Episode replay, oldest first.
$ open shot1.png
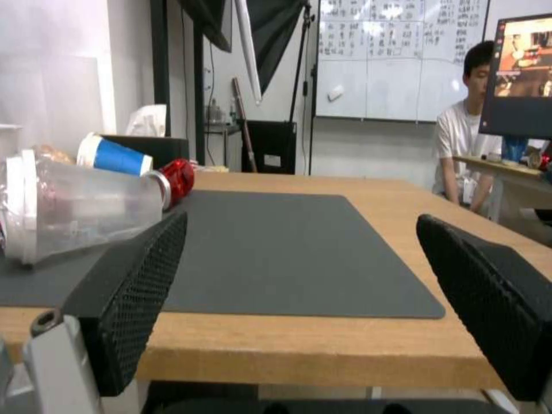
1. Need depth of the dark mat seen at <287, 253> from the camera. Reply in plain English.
The depth of the dark mat seen at <287, 253> is 34.4 cm.
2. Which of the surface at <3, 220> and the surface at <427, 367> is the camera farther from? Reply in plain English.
In terms of distance to the camera, between the surface at <3, 220> and the surface at <427, 367> the larger belongs to the surface at <3, 220>.
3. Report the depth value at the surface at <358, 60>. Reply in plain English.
The distance from the camera to the surface at <358, 60> is 249.6 cm.
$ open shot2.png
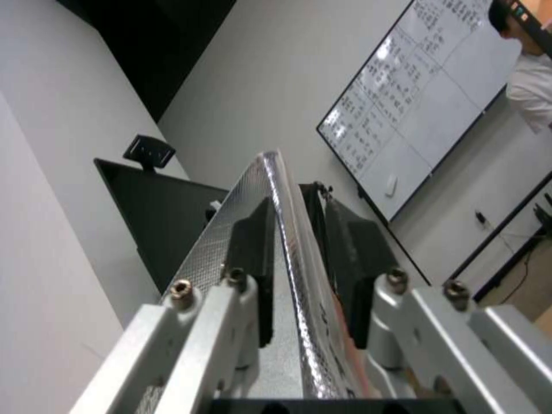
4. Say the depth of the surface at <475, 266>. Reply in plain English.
The surface at <475, 266> lies at roughly 241.1 cm from the camera.
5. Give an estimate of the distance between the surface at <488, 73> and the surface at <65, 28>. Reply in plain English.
The real-world distance between the surface at <488, 73> and the surface at <65, 28> is approximately 315.0 cm.
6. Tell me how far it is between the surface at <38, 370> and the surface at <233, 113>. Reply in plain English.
The actual distance between the surface at <38, 370> and the surface at <233, 113> is close to 258.9 cm.
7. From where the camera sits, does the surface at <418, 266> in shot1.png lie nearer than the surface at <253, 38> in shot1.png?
Yes
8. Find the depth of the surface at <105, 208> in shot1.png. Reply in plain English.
From the lens, the surface at <105, 208> in shot1.png is about 31.6 cm away.
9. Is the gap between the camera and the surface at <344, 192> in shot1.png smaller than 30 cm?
No
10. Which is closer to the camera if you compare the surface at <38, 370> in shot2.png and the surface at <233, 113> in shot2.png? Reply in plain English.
Between the surface at <38, 370> in shot2.png and the surface at <233, 113> in shot2.png, the lens is nearest to the surface at <38, 370> in shot2.png.
